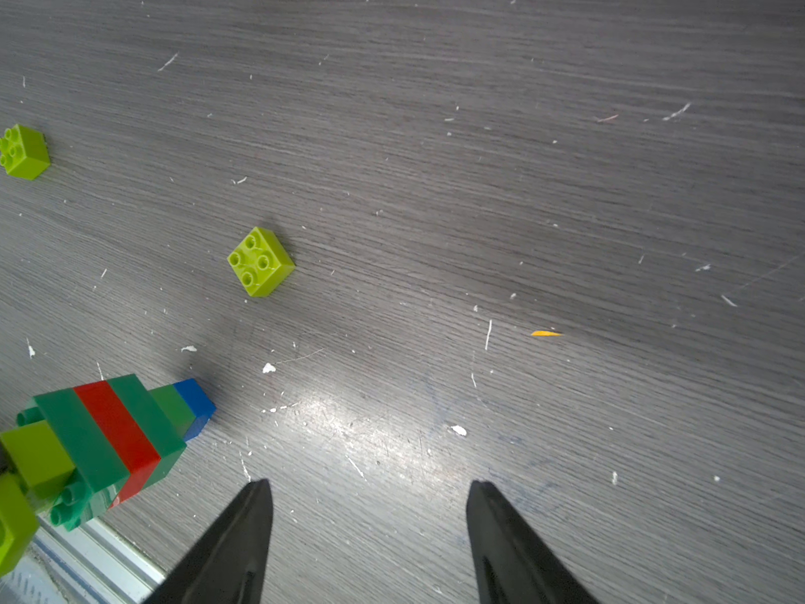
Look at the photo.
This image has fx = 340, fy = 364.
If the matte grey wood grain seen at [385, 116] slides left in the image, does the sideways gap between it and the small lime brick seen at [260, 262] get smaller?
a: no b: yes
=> b: yes
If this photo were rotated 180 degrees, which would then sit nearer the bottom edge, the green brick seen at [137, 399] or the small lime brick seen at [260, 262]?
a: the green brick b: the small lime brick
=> b: the small lime brick
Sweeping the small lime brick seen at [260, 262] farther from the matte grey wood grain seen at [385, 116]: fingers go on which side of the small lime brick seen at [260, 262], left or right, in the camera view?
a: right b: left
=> a: right
